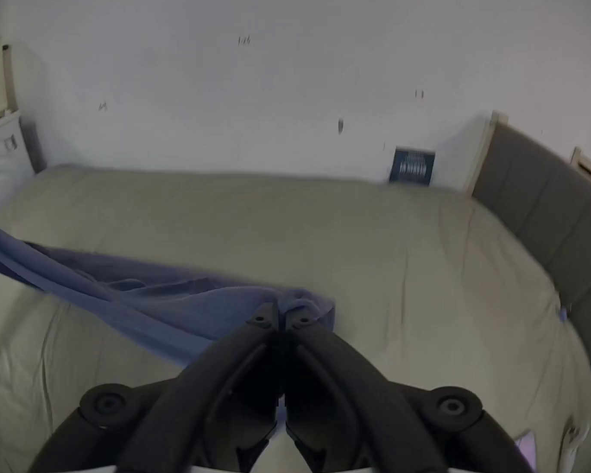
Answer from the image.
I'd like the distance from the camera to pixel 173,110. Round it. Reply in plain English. Pixel 173,110 has a depth from the camera of 73 cm.
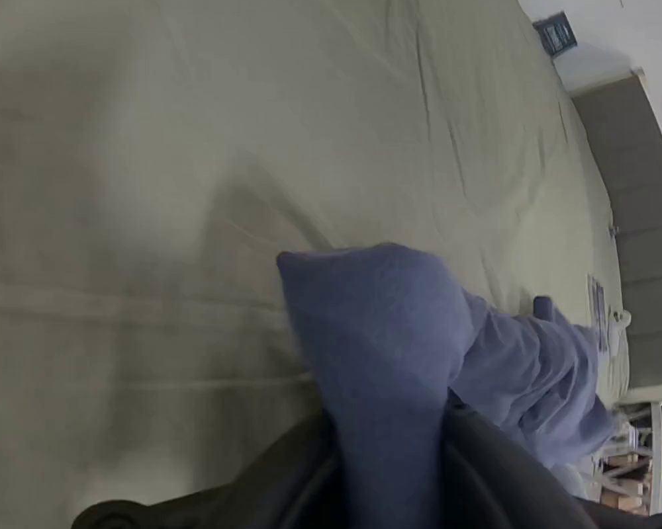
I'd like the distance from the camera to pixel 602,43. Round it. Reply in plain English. Pixel 602,43 has a depth from the camera of 95 cm.
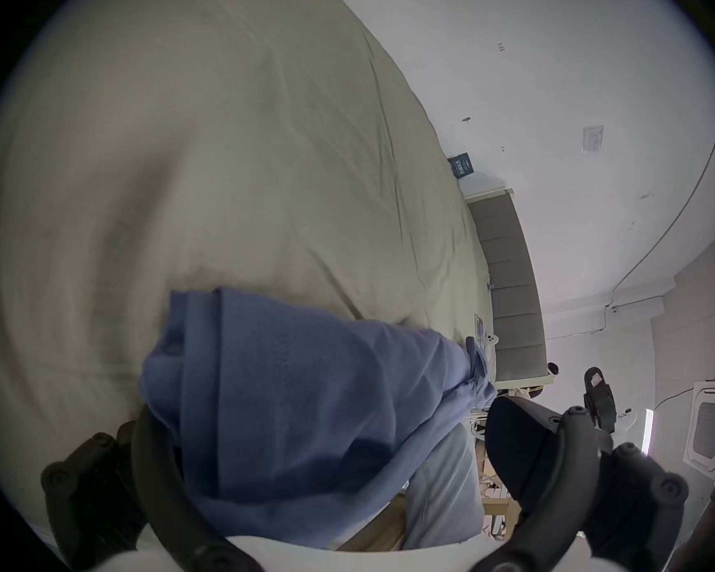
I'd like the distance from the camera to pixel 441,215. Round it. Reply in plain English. Pixel 441,215 has a depth from the camera of 49 cm.
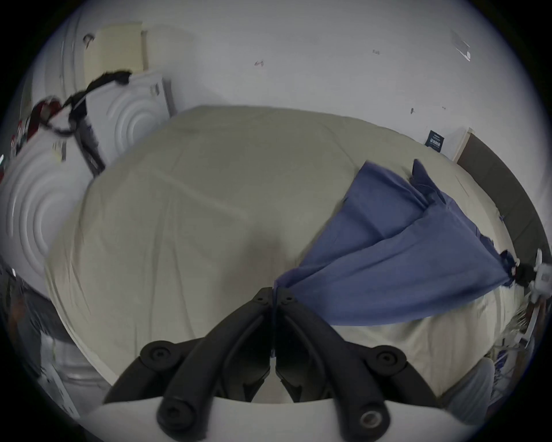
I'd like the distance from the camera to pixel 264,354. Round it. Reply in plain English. Pixel 264,354 has a depth from the camera of 7 cm.
